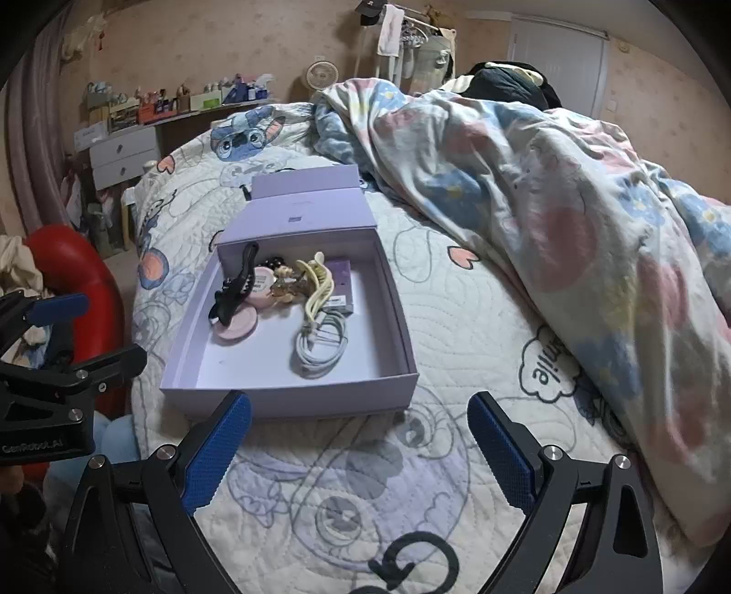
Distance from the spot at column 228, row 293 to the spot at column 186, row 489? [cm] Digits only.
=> 29.6
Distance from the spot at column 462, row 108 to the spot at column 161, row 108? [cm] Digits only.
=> 170.1
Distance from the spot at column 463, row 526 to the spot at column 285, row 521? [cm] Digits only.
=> 15.2
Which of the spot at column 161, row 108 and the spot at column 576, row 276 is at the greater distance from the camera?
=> spot at column 161, row 108
